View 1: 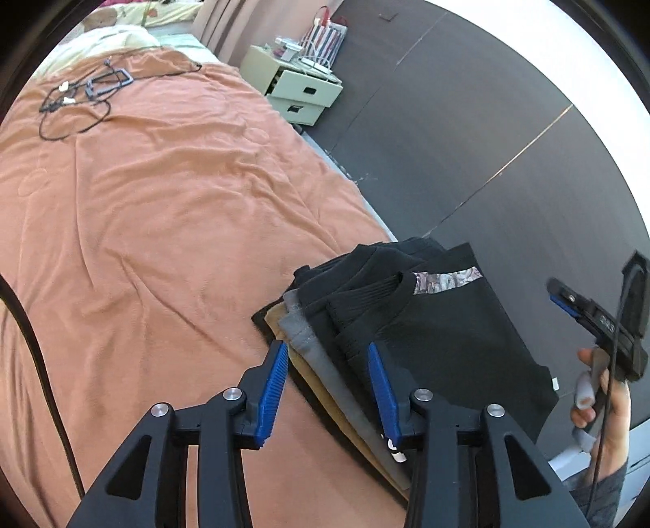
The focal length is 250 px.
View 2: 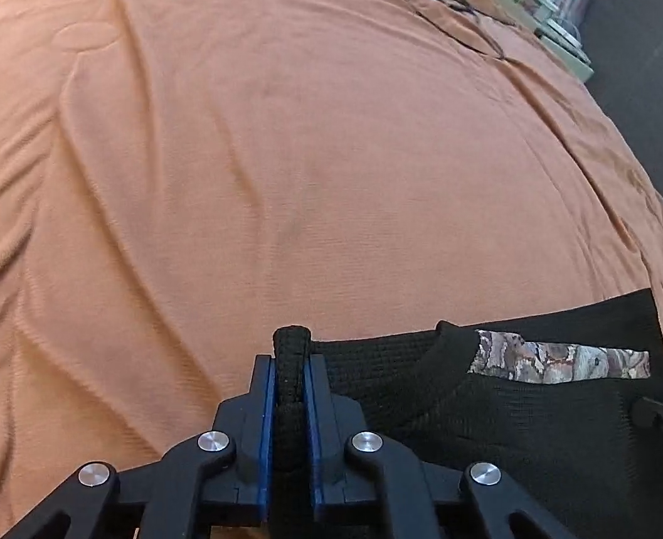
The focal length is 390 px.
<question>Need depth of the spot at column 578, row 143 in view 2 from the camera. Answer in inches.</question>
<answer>About 15.2 inches from the camera.</answer>
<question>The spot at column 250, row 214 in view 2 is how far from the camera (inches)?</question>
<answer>Roughly 6.6 inches.</answer>
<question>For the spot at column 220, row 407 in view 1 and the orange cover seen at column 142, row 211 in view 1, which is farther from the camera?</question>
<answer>The orange cover seen at column 142, row 211 in view 1 is the farther one.</answer>
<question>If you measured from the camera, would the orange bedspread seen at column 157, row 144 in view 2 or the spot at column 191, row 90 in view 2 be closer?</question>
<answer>That would be the orange bedspread seen at column 157, row 144 in view 2.</answer>
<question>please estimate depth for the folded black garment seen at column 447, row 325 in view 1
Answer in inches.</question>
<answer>The camera is 8.9 inches from the folded black garment seen at column 447, row 325 in view 1.</answer>
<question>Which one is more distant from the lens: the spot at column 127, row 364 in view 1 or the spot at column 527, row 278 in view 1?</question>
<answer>That's the spot at column 527, row 278 in view 1.</answer>
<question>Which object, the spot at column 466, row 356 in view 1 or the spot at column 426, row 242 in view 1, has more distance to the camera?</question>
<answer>The spot at column 426, row 242 in view 1 is further.</answer>
